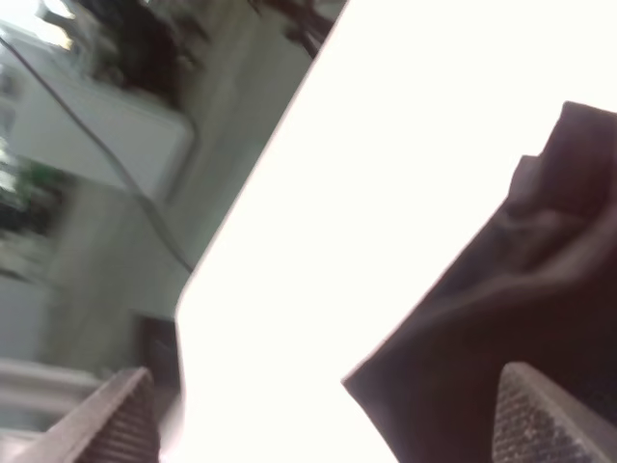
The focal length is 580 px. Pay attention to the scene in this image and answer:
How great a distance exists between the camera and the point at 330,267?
0.42m

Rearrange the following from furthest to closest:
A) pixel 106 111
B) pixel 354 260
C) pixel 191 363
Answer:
1. pixel 106 111
2. pixel 191 363
3. pixel 354 260

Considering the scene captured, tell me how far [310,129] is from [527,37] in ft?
0.76

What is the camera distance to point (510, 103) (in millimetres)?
311

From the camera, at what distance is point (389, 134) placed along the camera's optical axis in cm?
40.3

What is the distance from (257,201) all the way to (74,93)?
2.54 meters

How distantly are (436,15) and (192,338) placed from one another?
393mm

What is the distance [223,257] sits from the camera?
0.61m

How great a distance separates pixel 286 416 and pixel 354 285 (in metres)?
0.11

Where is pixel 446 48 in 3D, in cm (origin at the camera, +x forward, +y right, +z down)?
(37.4, 9.0, -12.0)

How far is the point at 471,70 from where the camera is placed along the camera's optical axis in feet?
1.14

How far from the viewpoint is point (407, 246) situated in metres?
0.35

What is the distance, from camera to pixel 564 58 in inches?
11.35

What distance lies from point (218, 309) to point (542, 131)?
1.217 feet

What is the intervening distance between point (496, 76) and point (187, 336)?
1.399 feet

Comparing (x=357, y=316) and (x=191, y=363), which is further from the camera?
(x=191, y=363)

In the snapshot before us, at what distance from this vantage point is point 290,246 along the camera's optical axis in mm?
481

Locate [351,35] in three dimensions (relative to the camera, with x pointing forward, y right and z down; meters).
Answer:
(0.495, 0.038, -0.170)

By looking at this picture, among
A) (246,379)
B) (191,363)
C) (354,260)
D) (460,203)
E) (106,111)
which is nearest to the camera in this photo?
(460,203)

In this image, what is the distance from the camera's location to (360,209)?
40.8cm

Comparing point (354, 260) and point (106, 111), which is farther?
point (106, 111)

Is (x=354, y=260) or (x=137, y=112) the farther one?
(x=137, y=112)

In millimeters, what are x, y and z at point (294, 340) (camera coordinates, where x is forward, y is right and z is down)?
(430, -9, 77)
